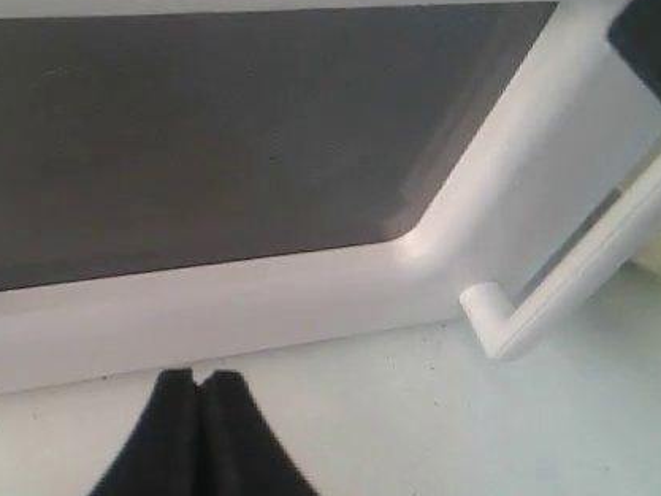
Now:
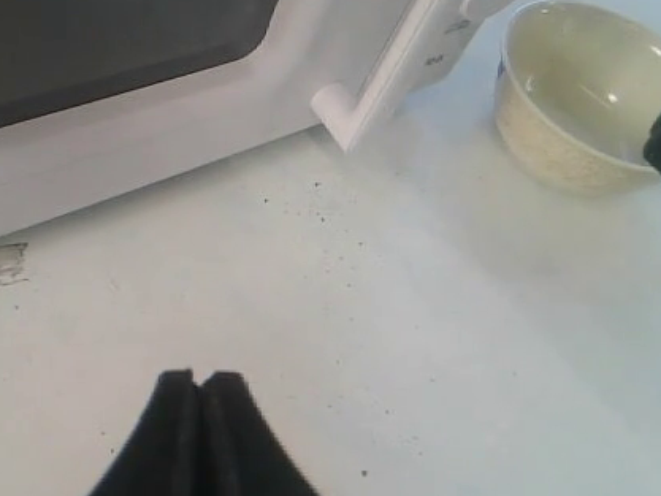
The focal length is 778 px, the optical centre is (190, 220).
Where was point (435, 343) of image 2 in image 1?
[523, 435]
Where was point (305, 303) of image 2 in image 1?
[387, 388]
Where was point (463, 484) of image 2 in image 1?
out of view
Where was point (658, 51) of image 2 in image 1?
out of view
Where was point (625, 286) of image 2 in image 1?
out of view
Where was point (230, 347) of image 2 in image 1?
[312, 431]
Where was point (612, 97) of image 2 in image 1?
out of view
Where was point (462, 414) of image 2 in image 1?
out of view
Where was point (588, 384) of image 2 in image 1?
out of view
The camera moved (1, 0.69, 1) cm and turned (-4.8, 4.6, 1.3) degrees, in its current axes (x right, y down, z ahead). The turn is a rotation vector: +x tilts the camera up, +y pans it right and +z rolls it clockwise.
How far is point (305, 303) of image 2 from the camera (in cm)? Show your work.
Same point in image 1: (387, 388)
Lens distortion: small
With the camera's turn undone = (387, 388) rotated by (4.8, -4.6, -1.3) degrees = (322, 315)
Disparity in x = 322 - 305 = 17 px
Pixels from centre = 322 - 190 = 132 px
Depth = (focal length * move right - pixels from centre * move ahead) / disparity = (778 * 1 - 132 * 1) / 17 = (778 - 132) / 17 = 646 / 17 = 38.0 cm
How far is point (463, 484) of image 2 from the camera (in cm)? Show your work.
Same point in image 1: out of view, so can't triangulate
Estimated depth: about 33.1 cm
